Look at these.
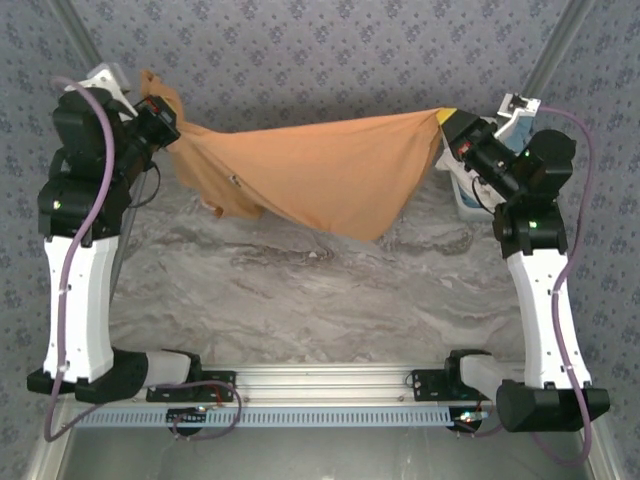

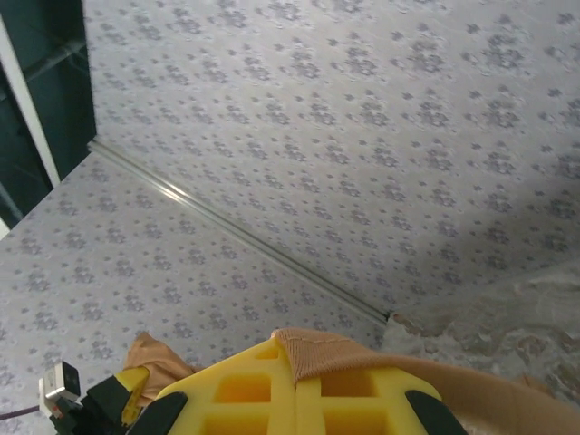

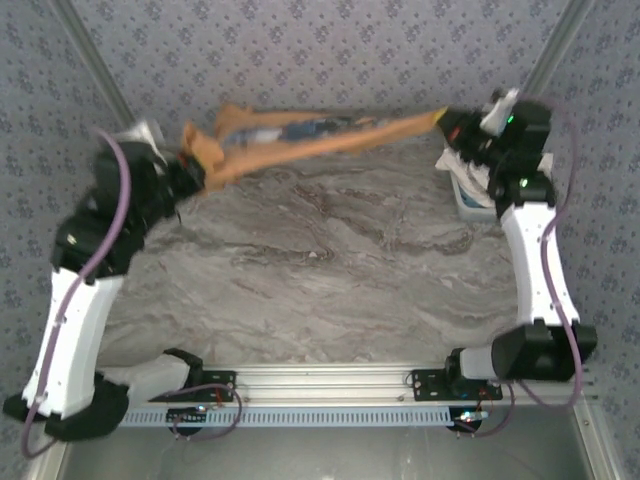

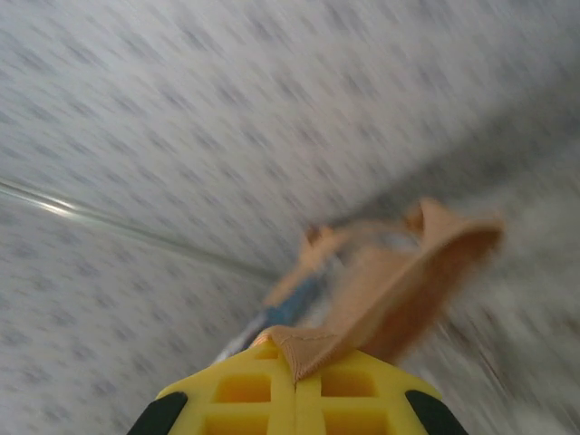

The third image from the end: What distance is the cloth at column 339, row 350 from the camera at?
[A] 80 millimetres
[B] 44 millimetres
A
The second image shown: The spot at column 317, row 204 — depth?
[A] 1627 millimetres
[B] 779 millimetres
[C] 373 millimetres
B
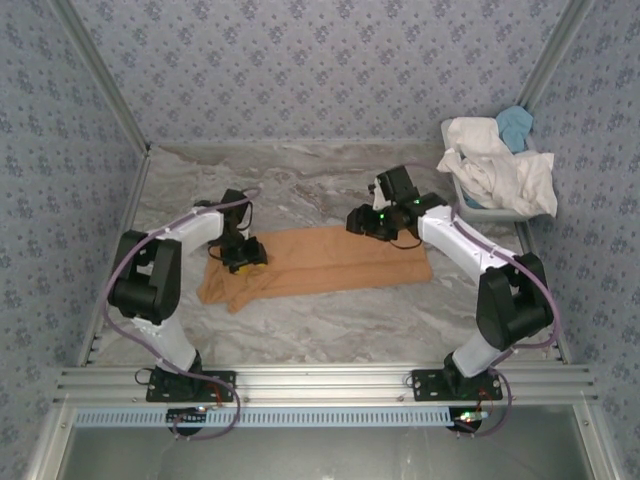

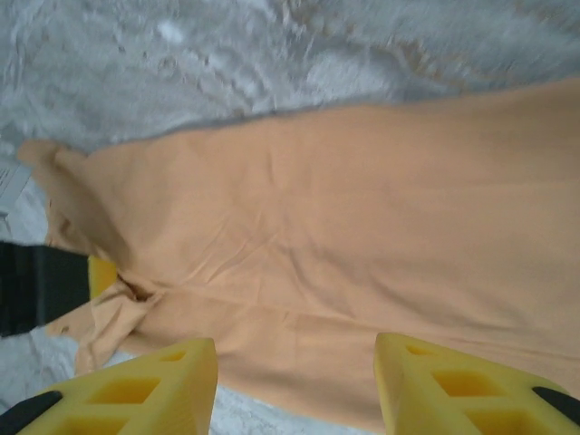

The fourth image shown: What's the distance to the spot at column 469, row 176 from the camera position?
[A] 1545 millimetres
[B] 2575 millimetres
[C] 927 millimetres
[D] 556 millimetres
D
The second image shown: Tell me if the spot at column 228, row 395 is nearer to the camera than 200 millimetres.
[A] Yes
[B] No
A
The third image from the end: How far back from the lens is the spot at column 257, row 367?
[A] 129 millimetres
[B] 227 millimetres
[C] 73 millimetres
C
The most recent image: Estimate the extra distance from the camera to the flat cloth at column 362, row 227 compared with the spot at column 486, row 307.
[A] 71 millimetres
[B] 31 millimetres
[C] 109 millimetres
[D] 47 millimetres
B
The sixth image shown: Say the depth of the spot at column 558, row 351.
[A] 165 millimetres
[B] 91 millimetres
A
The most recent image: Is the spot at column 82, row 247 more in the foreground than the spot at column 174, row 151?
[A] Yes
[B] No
B
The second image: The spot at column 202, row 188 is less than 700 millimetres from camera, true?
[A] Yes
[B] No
B
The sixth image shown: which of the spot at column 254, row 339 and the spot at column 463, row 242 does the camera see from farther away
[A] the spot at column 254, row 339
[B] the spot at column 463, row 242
A
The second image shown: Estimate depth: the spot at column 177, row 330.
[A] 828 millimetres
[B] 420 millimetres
A
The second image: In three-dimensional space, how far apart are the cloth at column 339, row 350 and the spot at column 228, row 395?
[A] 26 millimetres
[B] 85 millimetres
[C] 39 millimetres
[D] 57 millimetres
A
